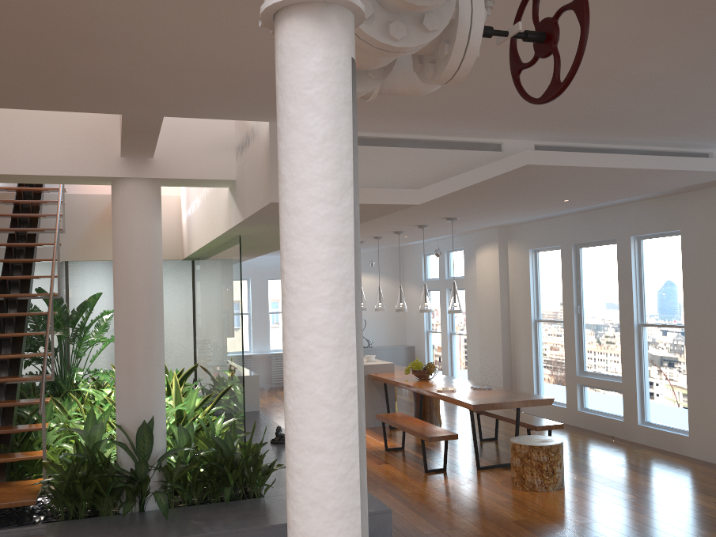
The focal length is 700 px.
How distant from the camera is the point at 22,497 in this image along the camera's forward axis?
4.39m

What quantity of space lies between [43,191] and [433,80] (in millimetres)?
7235

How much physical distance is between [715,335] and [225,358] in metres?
4.75

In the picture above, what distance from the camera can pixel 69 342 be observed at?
750 centimetres

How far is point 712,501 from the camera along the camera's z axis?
5717 mm

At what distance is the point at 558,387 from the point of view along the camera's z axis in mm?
9455

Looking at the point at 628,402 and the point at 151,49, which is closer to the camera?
the point at 151,49

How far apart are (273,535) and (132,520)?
3.01ft

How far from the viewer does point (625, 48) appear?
2843 mm

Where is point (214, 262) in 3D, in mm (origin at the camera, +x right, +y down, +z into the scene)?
(-1468, -64, 7131)

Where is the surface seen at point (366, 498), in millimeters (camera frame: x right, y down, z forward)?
(11, 304, 924)

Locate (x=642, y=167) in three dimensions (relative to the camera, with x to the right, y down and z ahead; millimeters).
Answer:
(1863, -662, 4631)

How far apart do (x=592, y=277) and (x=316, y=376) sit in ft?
27.7

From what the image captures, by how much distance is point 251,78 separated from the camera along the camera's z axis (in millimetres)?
3065

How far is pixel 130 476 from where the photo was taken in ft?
14.9

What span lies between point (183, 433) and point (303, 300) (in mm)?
4271

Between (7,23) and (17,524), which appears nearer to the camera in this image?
(7,23)

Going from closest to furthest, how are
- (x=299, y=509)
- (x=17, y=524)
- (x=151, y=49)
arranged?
(x=299, y=509) → (x=151, y=49) → (x=17, y=524)

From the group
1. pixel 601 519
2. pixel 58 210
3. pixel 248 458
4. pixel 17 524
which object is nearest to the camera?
pixel 17 524

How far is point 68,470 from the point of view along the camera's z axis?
4436 millimetres

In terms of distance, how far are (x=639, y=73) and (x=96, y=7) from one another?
90.6 inches

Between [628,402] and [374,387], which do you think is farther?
[374,387]

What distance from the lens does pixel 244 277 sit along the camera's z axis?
539 inches
